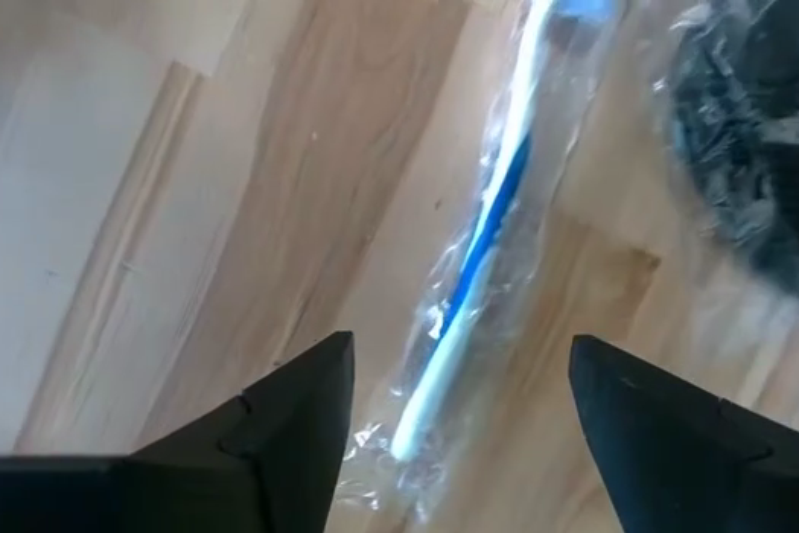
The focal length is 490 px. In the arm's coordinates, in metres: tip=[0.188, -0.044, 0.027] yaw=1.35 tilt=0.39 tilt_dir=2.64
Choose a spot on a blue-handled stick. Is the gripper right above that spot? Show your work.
Blue-handled stick: pixel (471, 290)
Spot straight below the gripper: (440, 349)
Offset right in the image ≈ 0.009 m
Offset up in the image ≈ 0.016 m
Image right, in the arm's axes = (cos(yaw), sin(yaw)) = (cos(1.35), sin(1.35)) = (0.219, 0.976)
Image up, in the arm's axes = (-sin(yaw), cos(yaw)) = (-0.976, 0.219)
Move = offset right * image right + offset up * image up = 0.009 * (0.219, 0.976) + 0.016 * (-0.976, 0.219) = (-0.014, 0.012) m
Target = tip + move = (0.188, -0.044) + (-0.014, 0.012) = (0.174, -0.032) m
Length of the move = sqrt((-0.014)^2 + 0.012^2) = 0.018 m
Lined up (within 0.02 m)? 0.018 < 0.02, so yes
